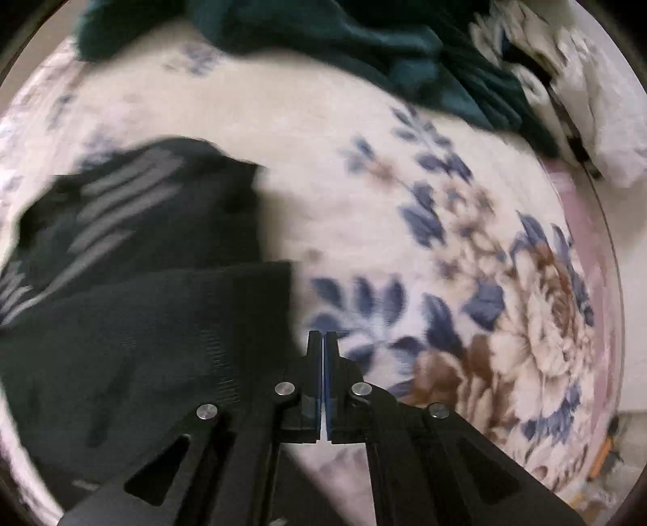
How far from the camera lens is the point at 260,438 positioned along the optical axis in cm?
4.8

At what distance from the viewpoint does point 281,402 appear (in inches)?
2.48

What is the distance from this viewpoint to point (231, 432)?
0.170ft

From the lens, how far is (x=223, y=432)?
0.052m

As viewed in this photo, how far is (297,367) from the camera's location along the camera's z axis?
8.1 cm

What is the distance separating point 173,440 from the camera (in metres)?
0.042

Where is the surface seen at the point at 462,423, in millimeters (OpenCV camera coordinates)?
(37, 40, 49)

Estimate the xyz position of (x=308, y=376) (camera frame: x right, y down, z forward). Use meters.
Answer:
(-0.005, 0.035, 0.077)

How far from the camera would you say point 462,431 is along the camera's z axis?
46mm

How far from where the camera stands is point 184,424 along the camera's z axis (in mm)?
48

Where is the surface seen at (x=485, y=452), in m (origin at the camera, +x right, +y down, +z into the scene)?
(0.038, 0.043, 0.037)

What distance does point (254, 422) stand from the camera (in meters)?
0.054
